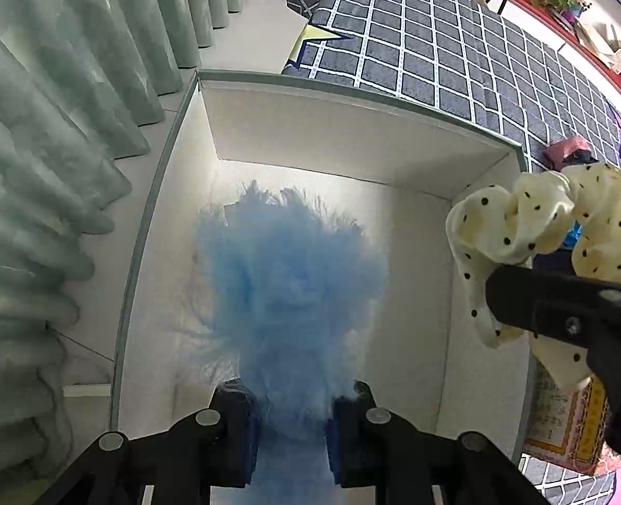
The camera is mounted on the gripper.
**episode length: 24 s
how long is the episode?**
24 s

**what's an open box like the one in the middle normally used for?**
storing or carrying things

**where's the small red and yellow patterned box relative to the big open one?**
next to it, on the right

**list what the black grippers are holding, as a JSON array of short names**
["fluffy blue item", "cream polka-dot scrunchie"]

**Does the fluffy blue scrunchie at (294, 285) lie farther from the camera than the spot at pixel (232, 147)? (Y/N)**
N

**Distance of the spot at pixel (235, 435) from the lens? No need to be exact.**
7 centimeters

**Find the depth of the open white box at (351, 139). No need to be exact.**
20 centimeters

